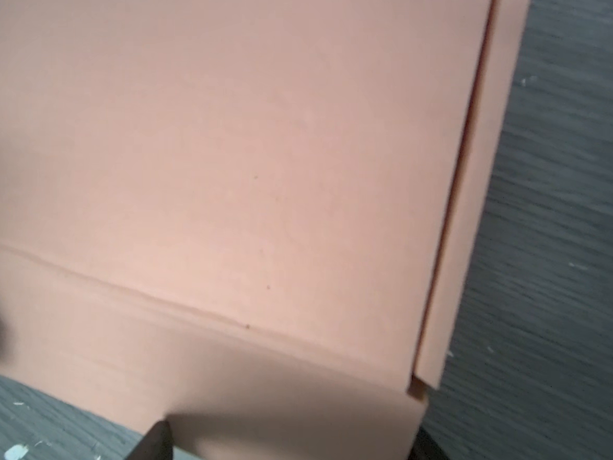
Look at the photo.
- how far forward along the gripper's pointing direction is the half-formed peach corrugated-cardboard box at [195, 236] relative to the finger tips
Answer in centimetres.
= 1.4
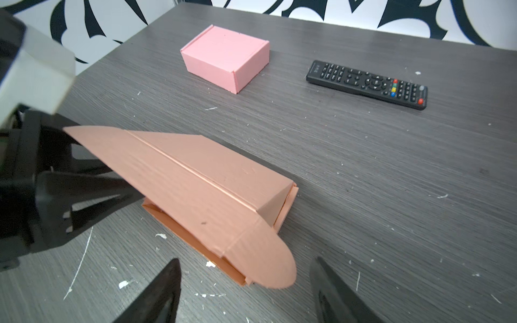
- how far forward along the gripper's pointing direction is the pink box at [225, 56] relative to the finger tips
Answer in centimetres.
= 32.7
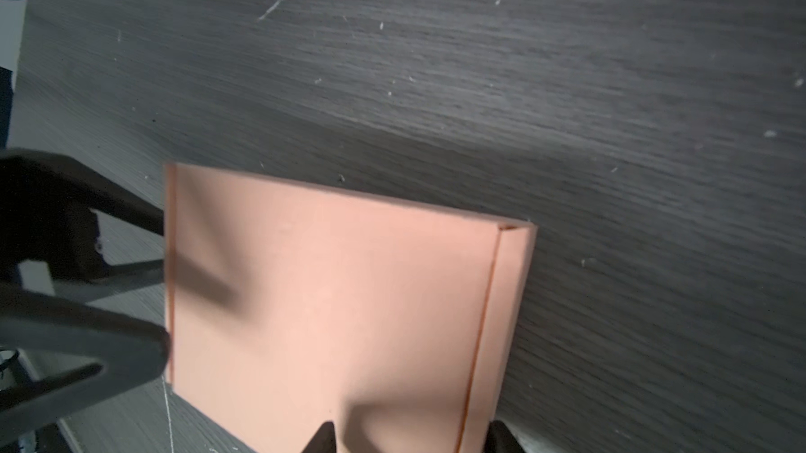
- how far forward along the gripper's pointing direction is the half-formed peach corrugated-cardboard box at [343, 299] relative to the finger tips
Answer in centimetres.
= 1.8
